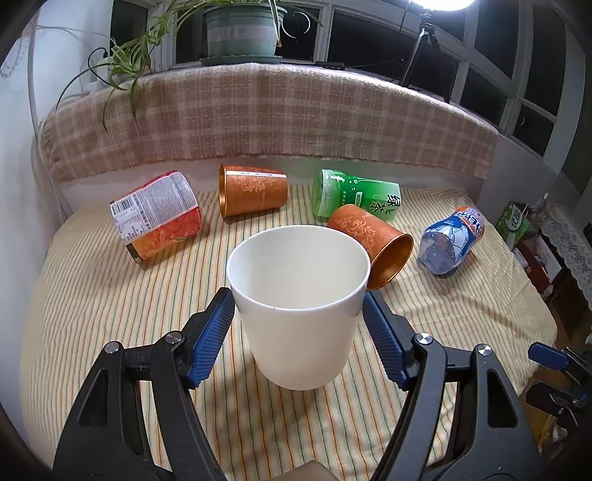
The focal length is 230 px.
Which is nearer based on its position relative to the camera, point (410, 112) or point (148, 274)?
point (148, 274)

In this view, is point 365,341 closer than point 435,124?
Yes

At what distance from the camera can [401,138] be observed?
32.8cm

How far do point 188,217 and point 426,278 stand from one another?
294mm

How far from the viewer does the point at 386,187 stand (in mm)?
293

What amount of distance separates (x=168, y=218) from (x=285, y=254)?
0.144 m

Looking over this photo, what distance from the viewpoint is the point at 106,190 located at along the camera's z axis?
286mm

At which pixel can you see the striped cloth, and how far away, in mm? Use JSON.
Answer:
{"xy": [110, 315], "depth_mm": 171}

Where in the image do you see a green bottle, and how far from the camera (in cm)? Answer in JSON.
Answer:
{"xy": [355, 197], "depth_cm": 28.4}

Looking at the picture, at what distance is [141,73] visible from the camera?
177 millimetres

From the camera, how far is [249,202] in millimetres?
277

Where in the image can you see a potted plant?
(241, 31)

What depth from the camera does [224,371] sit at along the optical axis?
161mm

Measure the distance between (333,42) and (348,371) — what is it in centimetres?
115.2

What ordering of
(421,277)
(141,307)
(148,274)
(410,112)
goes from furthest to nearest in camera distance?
(410,112) > (421,277) > (148,274) > (141,307)

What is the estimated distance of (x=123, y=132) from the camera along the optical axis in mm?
232

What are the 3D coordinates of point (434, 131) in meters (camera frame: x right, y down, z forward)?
(0.249, -0.186, 0.324)

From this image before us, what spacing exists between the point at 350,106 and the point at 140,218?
30.2 centimetres

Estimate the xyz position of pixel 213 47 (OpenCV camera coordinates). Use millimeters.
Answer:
(-141, -318, 268)

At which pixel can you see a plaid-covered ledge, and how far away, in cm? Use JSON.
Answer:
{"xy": [258, 118], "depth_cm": 27.7}

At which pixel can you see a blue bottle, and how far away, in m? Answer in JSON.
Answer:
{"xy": [453, 241], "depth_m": 0.224}

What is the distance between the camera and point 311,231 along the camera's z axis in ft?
0.473

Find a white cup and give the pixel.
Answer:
(298, 307)
